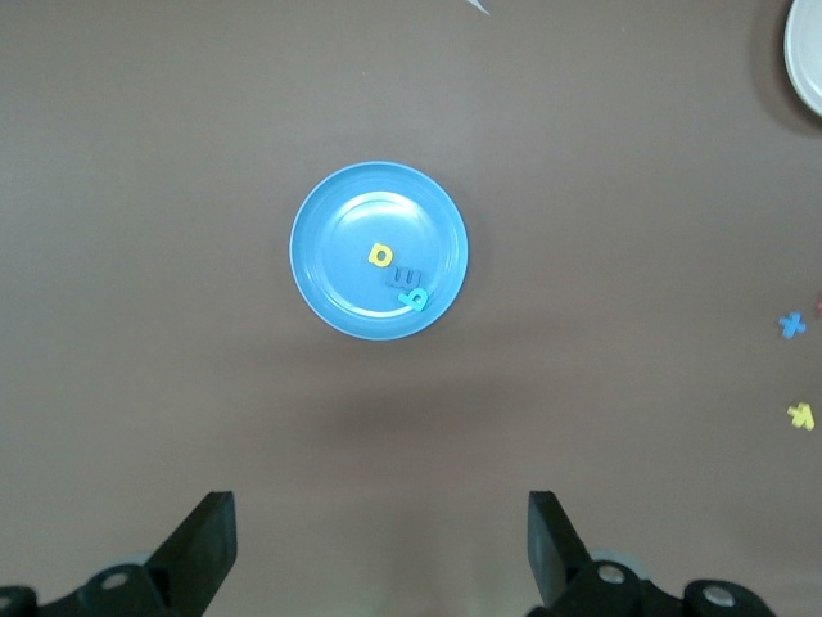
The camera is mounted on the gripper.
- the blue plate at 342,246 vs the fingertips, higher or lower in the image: higher
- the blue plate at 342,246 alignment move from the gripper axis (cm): 7 to the left; 10 up
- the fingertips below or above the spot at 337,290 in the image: below
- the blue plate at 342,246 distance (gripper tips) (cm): 43
